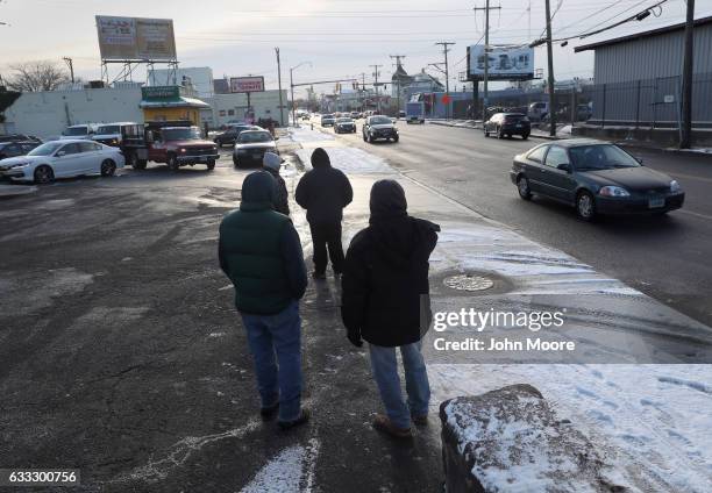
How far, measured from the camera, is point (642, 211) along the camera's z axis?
10.5 metres

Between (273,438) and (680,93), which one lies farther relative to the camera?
(680,93)

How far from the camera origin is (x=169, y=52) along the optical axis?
56.6 metres

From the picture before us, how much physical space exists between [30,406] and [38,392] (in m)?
0.27

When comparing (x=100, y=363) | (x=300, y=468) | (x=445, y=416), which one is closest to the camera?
(x=445, y=416)

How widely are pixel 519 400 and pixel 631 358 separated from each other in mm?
2544

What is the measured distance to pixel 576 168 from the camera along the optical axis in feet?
38.4

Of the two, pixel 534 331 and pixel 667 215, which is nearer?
pixel 534 331

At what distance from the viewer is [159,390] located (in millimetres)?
5074

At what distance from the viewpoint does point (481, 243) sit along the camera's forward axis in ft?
32.3

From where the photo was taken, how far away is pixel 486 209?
521 inches

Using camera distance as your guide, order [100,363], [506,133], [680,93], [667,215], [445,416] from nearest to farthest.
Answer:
1. [445,416]
2. [100,363]
3. [667,215]
4. [680,93]
5. [506,133]

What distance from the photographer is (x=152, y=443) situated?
13.8 ft

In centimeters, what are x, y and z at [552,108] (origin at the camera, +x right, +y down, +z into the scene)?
(1154, -811, 3453)

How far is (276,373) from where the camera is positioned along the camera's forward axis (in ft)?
14.9

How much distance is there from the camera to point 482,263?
8.61 metres

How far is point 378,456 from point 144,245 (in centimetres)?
825

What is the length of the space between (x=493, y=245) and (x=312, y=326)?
169 inches

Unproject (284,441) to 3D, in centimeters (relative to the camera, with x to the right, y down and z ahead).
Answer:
(-51, 140, 420)

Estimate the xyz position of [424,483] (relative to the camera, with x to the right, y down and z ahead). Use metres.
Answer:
(0.42, 1.47, 3.64)

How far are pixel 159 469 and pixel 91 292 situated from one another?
4882mm

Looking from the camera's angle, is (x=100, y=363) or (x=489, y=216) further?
(x=489, y=216)

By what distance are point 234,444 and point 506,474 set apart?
7.40ft
